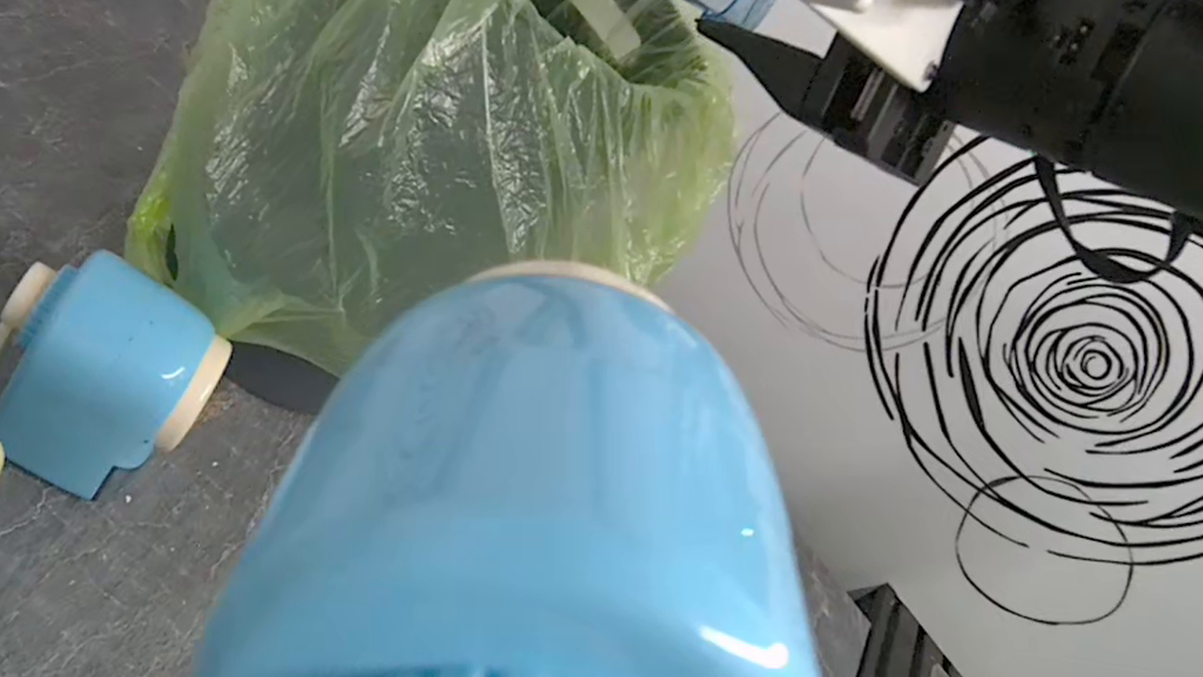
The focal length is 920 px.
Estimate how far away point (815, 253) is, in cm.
75.7
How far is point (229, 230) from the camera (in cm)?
34.9
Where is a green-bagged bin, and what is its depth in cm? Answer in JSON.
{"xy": [413, 131], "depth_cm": 32.6}
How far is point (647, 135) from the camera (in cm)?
35.7
